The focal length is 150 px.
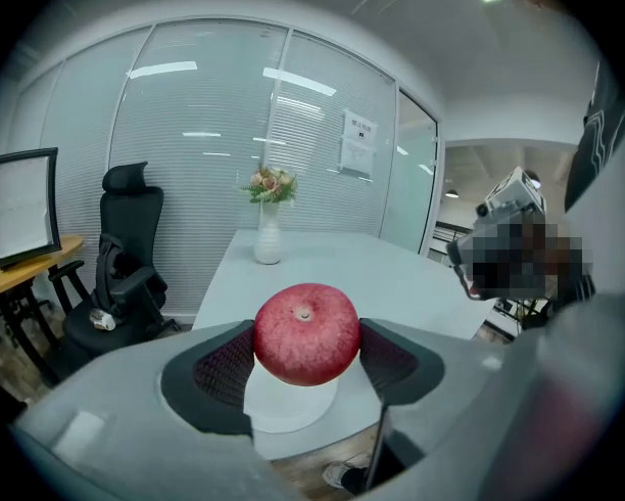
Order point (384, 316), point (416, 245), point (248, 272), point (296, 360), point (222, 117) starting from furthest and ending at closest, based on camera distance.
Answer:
1. point (416, 245)
2. point (222, 117)
3. point (248, 272)
4. point (384, 316)
5. point (296, 360)

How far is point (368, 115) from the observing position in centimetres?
99.7

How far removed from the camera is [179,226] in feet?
2.622

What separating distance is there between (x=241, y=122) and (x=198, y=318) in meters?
1.081

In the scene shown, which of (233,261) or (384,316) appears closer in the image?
(384,316)

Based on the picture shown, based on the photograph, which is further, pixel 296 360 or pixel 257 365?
pixel 257 365

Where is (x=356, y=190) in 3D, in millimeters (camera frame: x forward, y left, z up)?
(1177, -362, 486)

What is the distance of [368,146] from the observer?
3.568ft

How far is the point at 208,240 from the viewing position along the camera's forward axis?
2.959ft

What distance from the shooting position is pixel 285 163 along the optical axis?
0.923 m

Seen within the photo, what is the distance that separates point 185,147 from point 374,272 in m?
1.223

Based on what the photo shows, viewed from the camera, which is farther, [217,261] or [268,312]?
[217,261]

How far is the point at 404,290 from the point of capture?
41.6 centimetres

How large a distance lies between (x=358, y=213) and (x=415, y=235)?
40.59 inches

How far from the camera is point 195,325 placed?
0.722 ft

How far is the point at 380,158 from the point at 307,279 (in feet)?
4.263

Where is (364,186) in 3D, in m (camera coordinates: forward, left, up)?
(1.190, -0.430, 0.532)

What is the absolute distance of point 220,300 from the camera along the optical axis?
0.980 ft

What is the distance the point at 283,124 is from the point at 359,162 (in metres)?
0.650

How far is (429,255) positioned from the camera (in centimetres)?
198.1

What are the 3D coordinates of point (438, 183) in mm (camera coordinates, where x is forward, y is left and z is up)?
(1589, -1661, 873)

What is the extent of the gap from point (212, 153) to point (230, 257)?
0.723 m

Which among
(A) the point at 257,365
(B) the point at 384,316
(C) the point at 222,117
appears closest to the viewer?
(A) the point at 257,365
